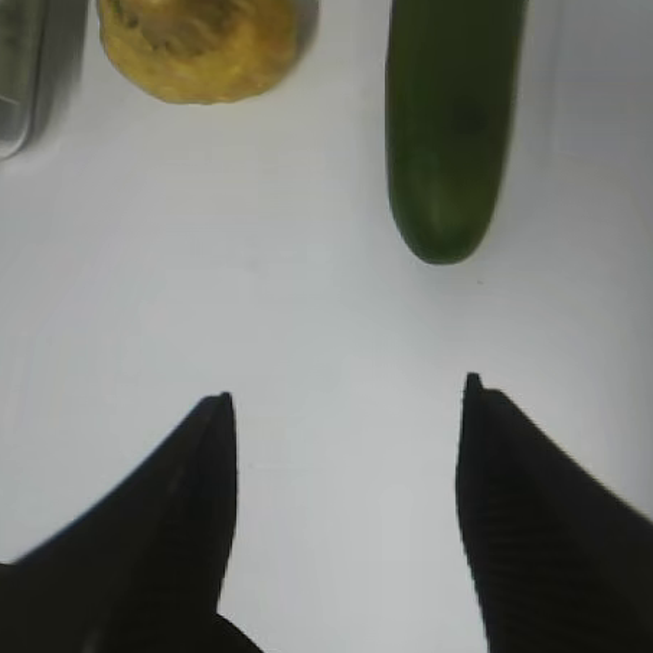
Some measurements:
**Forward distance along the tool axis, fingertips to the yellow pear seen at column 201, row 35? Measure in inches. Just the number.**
5.9

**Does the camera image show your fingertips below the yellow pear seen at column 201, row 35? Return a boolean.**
true

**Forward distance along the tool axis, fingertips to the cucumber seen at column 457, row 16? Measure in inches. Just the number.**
6.1

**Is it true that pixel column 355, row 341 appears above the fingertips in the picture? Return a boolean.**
true

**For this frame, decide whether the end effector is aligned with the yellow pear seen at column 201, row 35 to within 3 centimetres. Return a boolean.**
false

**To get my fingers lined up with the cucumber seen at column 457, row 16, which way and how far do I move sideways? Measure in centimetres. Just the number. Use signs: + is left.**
-4.1

